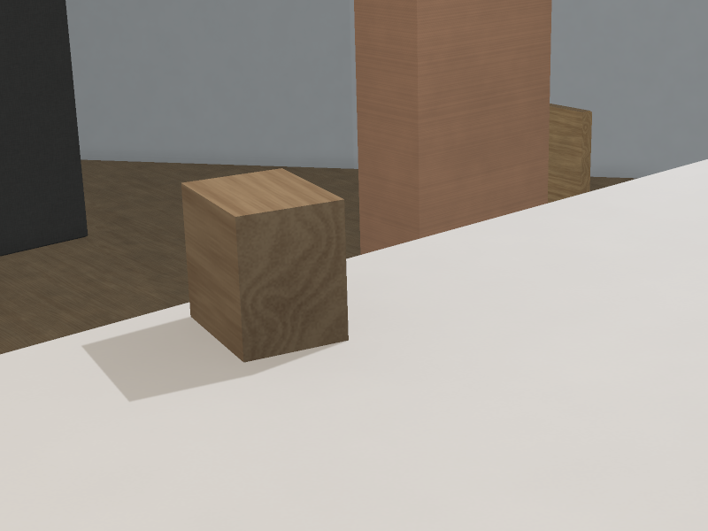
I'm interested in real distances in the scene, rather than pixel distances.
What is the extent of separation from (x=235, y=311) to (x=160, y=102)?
11.857 ft

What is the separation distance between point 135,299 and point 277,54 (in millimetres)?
1216

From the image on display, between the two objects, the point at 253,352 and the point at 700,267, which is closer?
the point at 253,352

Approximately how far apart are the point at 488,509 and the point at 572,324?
0.331 feet

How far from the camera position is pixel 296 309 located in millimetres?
320

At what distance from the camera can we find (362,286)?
0.369m

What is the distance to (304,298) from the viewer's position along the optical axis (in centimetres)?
32.0

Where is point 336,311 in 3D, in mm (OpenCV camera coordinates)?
(-4, 11, 325)

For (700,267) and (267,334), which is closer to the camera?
(267,334)

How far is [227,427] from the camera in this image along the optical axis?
282 millimetres

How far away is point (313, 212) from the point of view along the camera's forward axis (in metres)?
0.315

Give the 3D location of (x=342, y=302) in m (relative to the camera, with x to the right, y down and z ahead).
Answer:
(-0.003, 0.009, 0.325)

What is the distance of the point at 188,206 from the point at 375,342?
0.197 feet

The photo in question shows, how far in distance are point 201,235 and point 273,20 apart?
11.284 feet

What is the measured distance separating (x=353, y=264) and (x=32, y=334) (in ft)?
7.449

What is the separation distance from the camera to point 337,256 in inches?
12.64

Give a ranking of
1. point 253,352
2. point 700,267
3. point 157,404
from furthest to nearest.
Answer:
1. point 700,267
2. point 253,352
3. point 157,404

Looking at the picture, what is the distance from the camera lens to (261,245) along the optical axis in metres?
0.311

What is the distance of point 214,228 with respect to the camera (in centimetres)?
32.0

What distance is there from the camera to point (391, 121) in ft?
4.797

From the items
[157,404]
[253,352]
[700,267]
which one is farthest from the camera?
[700,267]

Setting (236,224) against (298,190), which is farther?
(298,190)

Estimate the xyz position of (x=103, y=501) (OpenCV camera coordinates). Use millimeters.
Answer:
(-49, 46, 252)
